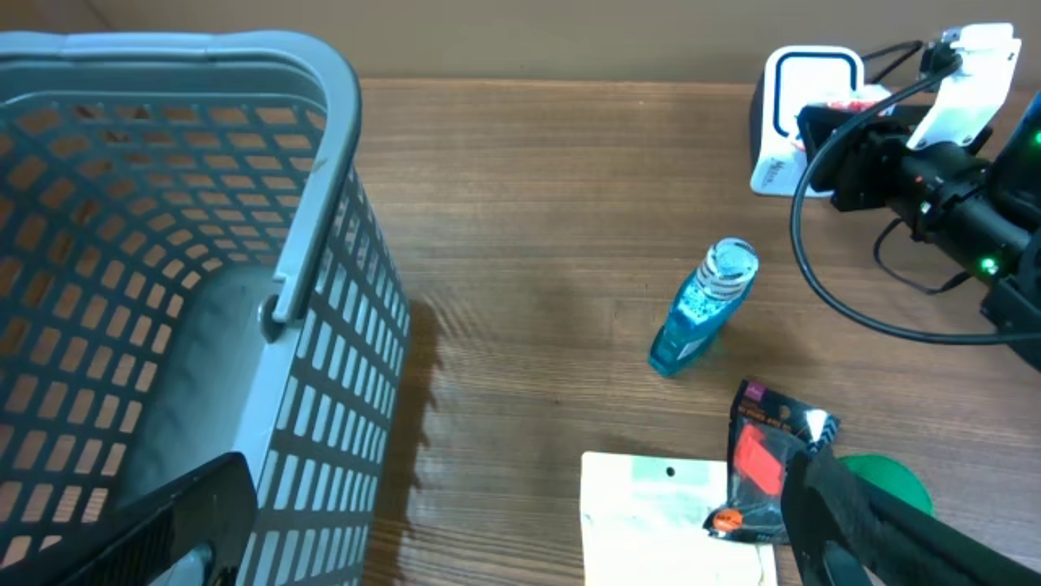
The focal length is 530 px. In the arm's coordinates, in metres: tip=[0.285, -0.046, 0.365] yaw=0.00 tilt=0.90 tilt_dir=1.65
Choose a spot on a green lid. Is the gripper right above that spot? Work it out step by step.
Green lid: pixel (895, 477)
Spot straight below the gripper: (564, 528)
Error right in the image ≈ 0.225 m
Error up in the image ≈ 0.030 m
Image right, in the arm's axes = (cos(yaw), sin(yaw)) = (cos(0.00), sin(0.00)) = (1.000, 0.000)
Image up, in the arm's axes = (-sin(yaw), cos(yaw)) = (0.000, 1.000)
Move = error right * image right + error up * image up = 0.225 * (1.000, 0.000) + 0.030 * (0.000, 1.000) = (0.225, 0.030) m
Goal = tip + move = (0.285, -0.046) + (0.225, 0.030) = (0.510, -0.016) m
Distance to move = sqrt(0.225^2 + 0.030^2) = 0.227 m
Lined up (within 0.02 m)? 0.227 >= 0.02, so no
